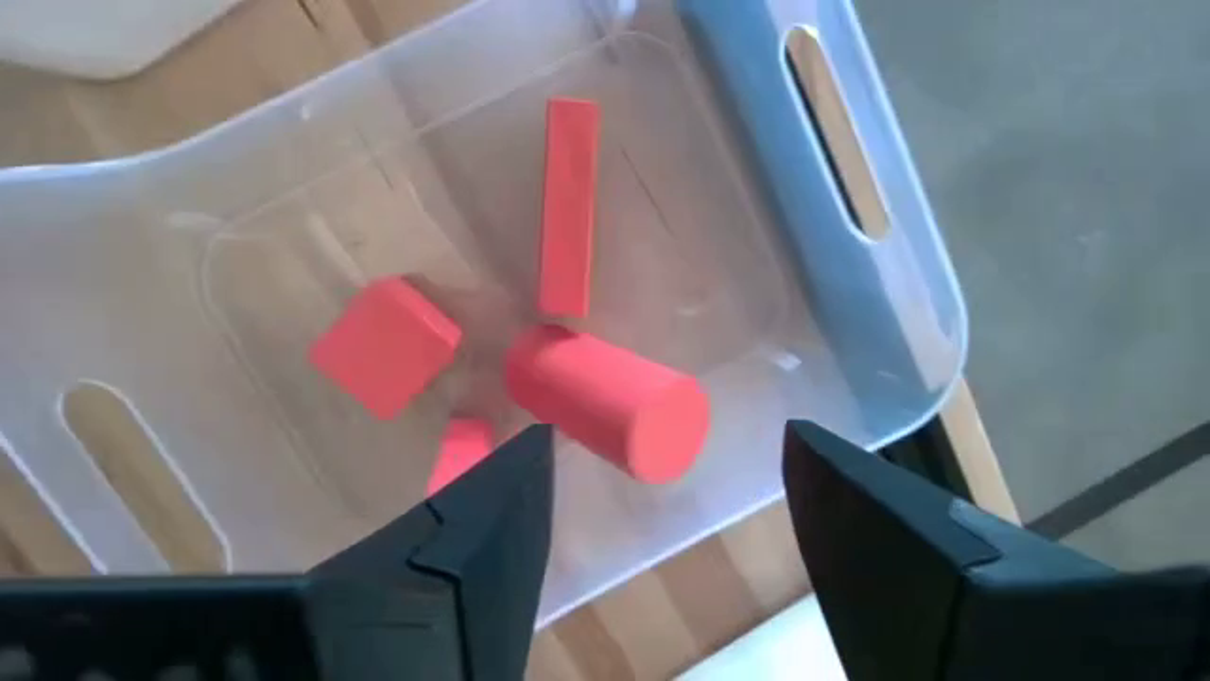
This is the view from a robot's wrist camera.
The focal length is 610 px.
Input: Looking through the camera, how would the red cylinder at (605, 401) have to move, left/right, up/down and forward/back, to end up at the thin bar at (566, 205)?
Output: 1.2 cm left / 5.6 cm up / 2.3 cm forward
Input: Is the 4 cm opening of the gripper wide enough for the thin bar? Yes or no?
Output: Yes
